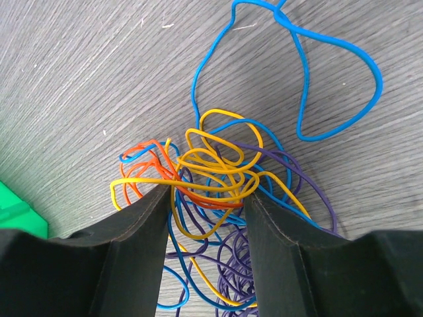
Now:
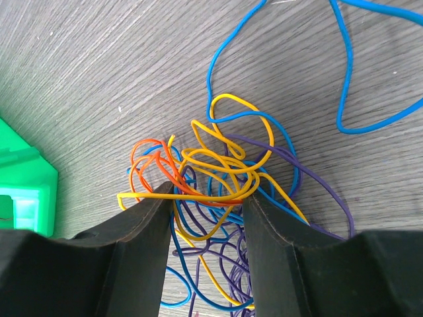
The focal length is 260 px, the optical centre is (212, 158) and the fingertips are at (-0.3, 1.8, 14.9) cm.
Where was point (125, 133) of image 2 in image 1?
[111, 155]
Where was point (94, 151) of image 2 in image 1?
[82, 174]
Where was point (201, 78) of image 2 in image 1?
[177, 99]
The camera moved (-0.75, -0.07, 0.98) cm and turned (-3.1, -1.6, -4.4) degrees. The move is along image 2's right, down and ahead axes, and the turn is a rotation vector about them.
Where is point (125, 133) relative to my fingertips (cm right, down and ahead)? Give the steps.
Same point in image 1: (111, 155)
Lens distortion: small
Corrected for the turn = (111, 155) rotated by (3.1, 1.6, 4.4) degrees = (120, 134)
Shift in x = 120 - 125 = -5 px, too small to triangulate
Depth by eye ≈ 19.3 cm
Right of the camera = (x - centre x) × depth / focal length = (125 - 212) × 19.3 / 260 = -6.5 cm
Down from the camera = (y - centre y) × depth / focal length = (133 - 158) × 19.3 / 260 = -1.9 cm
Offset = (right, down, depth) - fingertips = (-6.5, -1.9, 19.3) - (-0.3, 1.8, 14.9) = (-6.2, -3.7, 4.4) cm
Is that point where the fingertips would close? no
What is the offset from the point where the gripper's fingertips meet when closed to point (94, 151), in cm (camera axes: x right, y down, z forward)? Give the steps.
Same point in image 1: (82, 174)
Lens distortion: small
Corrected for the turn = (82, 174) rotated by (3.1, 1.6, 4.4) degrees = (91, 150)
Shift in x = 91 - 94 = -3 px, too small to triangulate
Depth by eye ≈ 22.2 cm
Right of the camera = (x - centre x) × depth / focal length = (94 - 212) × 22.2 / 260 = -10.1 cm
Down from the camera = (y - centre y) × depth / focal length = (151 - 158) × 22.2 / 260 = -0.6 cm
Offset = (right, down, depth) - fingertips = (-10.1, -0.6, 22.2) - (-0.3, 1.8, 14.9) = (-9.8, -2.4, 7.3) cm
Is that point where the fingertips would close? no
